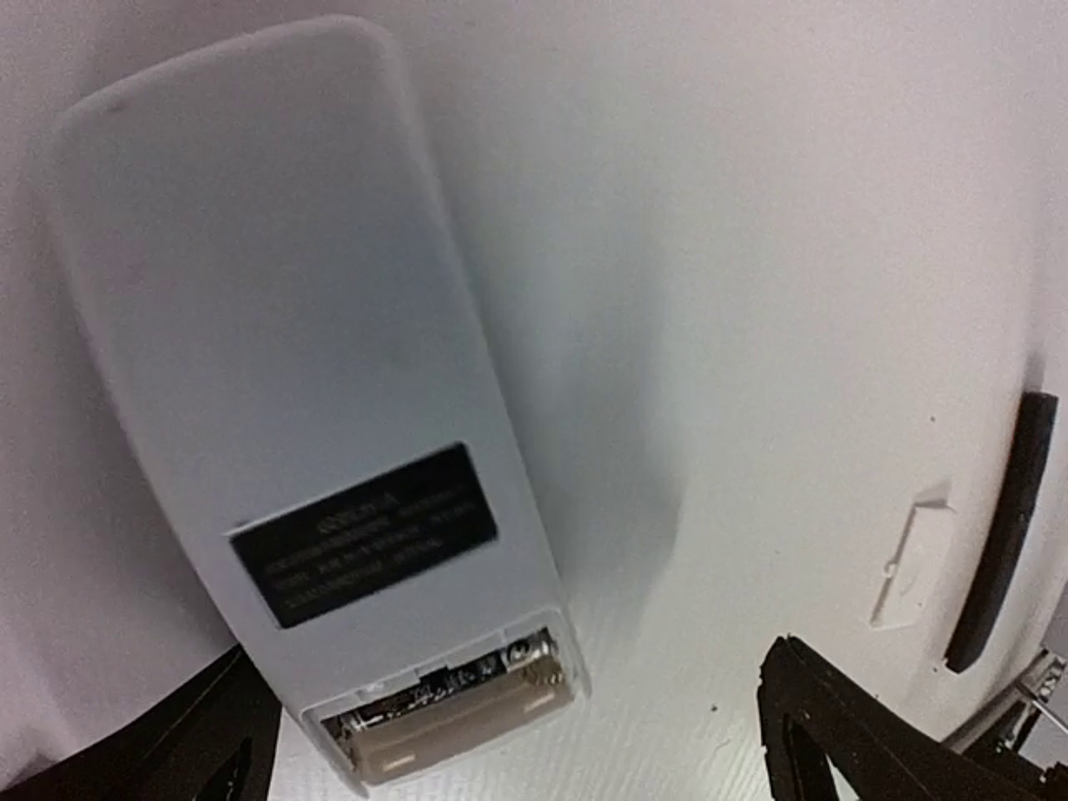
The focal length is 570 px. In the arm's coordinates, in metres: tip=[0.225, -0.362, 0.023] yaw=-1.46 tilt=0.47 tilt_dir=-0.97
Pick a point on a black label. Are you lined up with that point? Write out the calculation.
Black label: pixel (379, 533)
Spot straight below the gripper: (516, 681)
Offset right in the picture: about -0.021 m
Offset up in the picture: about 0.036 m
Picture right, in the arm's axes = (cos(yaw), sin(yaw)) = (cos(-1.46), sin(-1.46)) = (0.111, -0.994)
Picture up, in the arm's axes = (-sin(yaw), cos(yaw)) = (0.994, 0.111)
Move = offset right * picture right + offset up * picture up = -0.021 * (0.111, -0.994) + 0.036 * (0.994, 0.111) = (0.033, 0.025) m
Goal = tip + move = (0.225, -0.362) + (0.033, 0.025) = (0.258, -0.337) m
Length of the move = sqrt(0.033^2 + 0.025^2) = 0.041 m
Lined up (within 0.02 m)? 0.041 >= 0.02, so no
